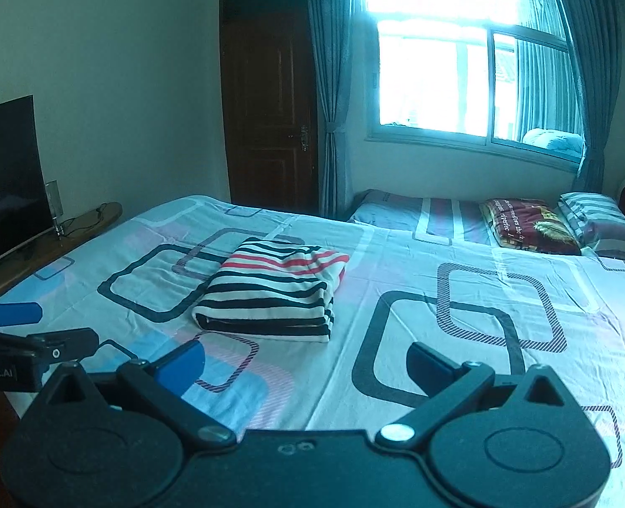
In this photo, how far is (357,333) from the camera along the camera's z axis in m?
0.474

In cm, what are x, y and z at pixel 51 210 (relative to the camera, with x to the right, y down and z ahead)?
(-132.6, -24.7, 115.9)

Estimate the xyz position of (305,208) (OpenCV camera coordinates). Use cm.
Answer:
(-5.6, -36.2, 244.8)

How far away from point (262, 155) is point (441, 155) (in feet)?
4.522

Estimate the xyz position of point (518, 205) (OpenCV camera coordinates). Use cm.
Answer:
(121.5, -30.5, 153.3)

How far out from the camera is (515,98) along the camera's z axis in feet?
7.716

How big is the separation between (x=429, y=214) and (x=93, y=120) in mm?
2159

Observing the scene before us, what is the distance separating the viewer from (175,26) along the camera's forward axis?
1.708m

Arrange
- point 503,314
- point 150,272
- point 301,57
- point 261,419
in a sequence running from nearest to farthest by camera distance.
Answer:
1. point 261,419
2. point 503,314
3. point 150,272
4. point 301,57

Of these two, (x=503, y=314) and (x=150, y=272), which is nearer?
(x=503, y=314)

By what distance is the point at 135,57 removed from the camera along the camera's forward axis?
153.0 cm

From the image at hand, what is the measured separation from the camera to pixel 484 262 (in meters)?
0.660

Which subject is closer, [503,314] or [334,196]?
[503,314]

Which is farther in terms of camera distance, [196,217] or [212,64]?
[212,64]

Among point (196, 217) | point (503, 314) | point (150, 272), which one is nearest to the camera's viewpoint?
point (503, 314)

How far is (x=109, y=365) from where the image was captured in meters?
0.384

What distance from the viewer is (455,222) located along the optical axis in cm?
167.5

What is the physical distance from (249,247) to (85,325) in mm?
379

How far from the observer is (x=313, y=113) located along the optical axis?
2.129 metres

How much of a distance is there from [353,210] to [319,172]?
408 mm

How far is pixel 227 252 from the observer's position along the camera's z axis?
2.366 feet

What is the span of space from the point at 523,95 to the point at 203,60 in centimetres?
302.3

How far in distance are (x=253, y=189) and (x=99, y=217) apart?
137.1 centimetres
